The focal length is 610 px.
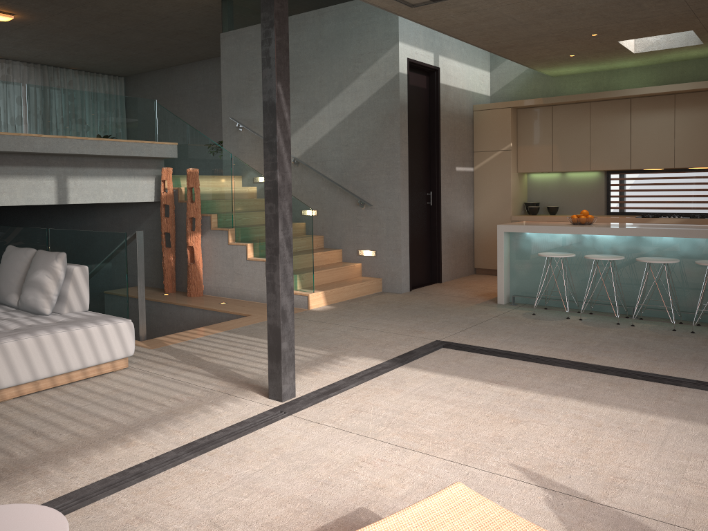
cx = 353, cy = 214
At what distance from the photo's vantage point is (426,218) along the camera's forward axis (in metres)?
8.43

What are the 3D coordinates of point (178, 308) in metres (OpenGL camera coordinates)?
(-2.09, -1.13, -7.29)

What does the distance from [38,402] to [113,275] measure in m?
1.67

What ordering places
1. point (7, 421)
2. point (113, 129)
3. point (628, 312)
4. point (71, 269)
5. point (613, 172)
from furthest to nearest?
1. point (613, 172)
2. point (113, 129)
3. point (628, 312)
4. point (71, 269)
5. point (7, 421)

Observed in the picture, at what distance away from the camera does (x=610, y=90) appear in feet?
26.4

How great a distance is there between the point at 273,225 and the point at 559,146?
607cm

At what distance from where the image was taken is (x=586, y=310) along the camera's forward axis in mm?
6505

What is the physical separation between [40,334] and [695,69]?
809cm

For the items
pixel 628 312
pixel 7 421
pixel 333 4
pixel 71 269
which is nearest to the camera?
pixel 7 421

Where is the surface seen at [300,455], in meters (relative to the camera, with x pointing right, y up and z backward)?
(-0.27, -1.22, -3.09)

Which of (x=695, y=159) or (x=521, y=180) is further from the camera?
(x=521, y=180)

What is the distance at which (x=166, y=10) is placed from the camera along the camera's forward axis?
32.9 feet

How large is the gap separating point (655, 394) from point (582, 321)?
2.09m

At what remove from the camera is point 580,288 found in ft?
21.4

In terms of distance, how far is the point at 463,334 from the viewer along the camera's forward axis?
552cm

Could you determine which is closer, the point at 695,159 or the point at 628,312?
the point at 628,312

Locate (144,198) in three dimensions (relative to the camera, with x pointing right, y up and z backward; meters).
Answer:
(-2.74, 0.20, -8.01)

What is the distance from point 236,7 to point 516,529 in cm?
882

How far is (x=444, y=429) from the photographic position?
3400mm

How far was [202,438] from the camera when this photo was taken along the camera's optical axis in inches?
129

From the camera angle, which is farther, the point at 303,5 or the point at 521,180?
the point at 521,180

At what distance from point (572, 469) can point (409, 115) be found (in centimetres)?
549

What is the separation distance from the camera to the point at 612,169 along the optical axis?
8.28 meters
